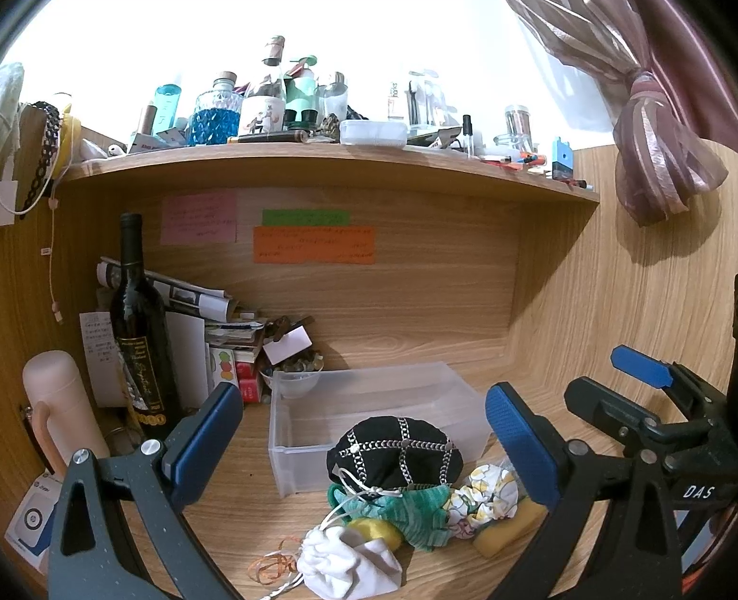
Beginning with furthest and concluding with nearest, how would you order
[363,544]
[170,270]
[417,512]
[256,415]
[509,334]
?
1. [509,334]
2. [170,270]
3. [256,415]
4. [417,512]
5. [363,544]

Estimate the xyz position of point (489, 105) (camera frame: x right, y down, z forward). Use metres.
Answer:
(0.247, -0.396, 0.466)

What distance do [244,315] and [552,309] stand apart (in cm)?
53.5

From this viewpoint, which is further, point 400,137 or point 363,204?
point 363,204

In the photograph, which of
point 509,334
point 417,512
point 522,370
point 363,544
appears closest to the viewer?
point 363,544

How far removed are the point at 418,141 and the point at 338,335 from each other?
1.146ft

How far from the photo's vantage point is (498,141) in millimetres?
420

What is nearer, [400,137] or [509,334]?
[400,137]

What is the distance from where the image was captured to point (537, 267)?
506mm

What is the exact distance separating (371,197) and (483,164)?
0.752ft

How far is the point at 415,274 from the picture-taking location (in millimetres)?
527

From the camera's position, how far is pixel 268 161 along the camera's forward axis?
25.9cm

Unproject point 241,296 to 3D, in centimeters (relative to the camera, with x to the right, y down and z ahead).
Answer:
(-21.6, -0.6, 46.6)

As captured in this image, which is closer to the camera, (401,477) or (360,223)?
(401,477)

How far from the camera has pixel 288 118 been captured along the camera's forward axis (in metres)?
0.341

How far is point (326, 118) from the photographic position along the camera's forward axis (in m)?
0.308

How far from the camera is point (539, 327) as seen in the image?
50.1 centimetres

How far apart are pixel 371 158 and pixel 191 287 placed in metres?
0.265

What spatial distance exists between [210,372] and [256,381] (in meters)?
0.072

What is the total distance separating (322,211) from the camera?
464 millimetres

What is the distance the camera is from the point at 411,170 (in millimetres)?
299

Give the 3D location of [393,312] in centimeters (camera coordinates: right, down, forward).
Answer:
(4.5, 2.2, 53.5)

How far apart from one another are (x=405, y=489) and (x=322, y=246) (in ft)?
1.252
